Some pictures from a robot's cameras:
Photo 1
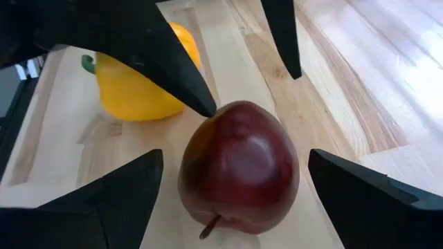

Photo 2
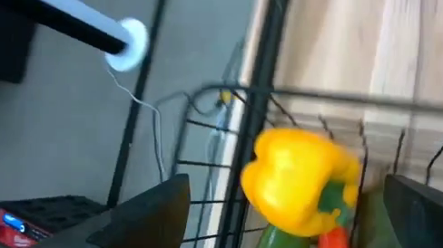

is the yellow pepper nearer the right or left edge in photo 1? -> left
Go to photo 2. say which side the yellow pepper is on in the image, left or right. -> right
